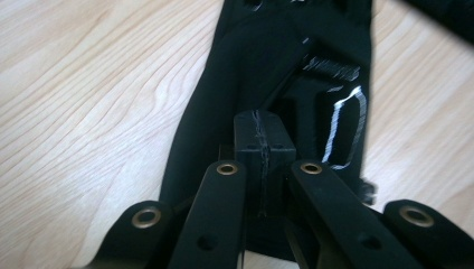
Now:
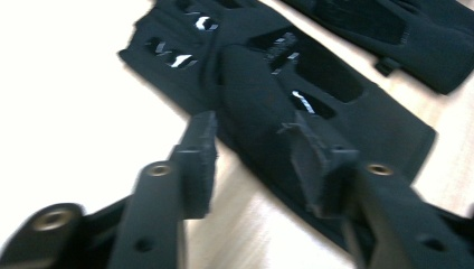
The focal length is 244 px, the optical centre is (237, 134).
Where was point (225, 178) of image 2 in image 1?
hidden
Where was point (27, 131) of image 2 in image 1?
[161, 117]
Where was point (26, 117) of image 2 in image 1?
[160, 104]
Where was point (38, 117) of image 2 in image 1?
[169, 104]
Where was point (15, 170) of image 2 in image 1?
[152, 152]
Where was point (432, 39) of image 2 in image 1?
out of view
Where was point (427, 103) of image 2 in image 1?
out of view
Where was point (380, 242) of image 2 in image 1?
on the gripper
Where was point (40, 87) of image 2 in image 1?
[171, 77]
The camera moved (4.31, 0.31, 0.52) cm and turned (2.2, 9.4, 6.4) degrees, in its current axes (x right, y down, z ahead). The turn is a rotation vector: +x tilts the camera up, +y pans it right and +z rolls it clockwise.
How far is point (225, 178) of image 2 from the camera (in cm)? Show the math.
In image 1: hidden, so can't triangulate
Depth by eye: about 13.1 cm
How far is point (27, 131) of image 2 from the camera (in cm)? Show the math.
In image 1: (161, 117)
Lens distortion: small
Corrected for the turn = (161, 117) rotated by (-2.2, -9.4, -6.4) degrees = (113, 137)
Parallax in x = 113 - 27 = 86 px
Pixels from centre = 113 - 237 = -124 px
Depth = (focal length * move right - pixels from centre * move ahead) / parallax = (244 * 4.31 - (-124) * 0.52) / 86 = (1051.64 - (-64.48)) / 86 = 1116.12 / 86 = 13.0 cm
